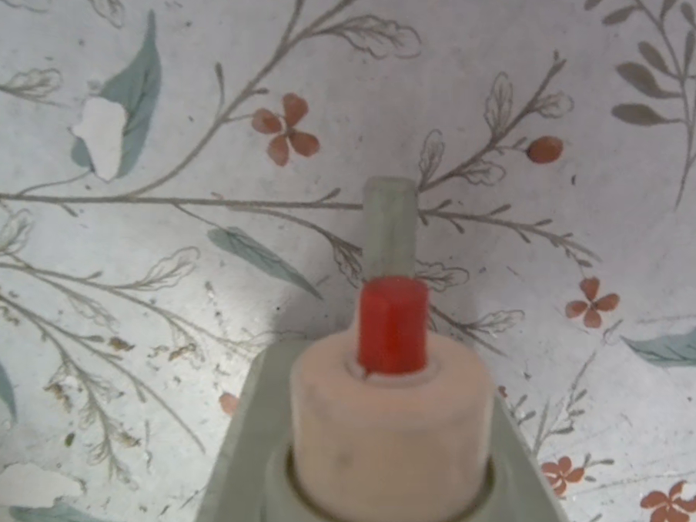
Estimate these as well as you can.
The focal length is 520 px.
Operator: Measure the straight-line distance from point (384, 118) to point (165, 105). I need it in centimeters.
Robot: 4.8
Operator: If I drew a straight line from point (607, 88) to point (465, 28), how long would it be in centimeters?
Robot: 3.3
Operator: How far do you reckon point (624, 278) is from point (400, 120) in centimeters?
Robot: 6.5
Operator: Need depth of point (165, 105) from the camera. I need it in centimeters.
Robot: 11.9
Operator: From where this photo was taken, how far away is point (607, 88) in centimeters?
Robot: 10.9
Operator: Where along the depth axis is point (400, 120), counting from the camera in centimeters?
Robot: 11.5
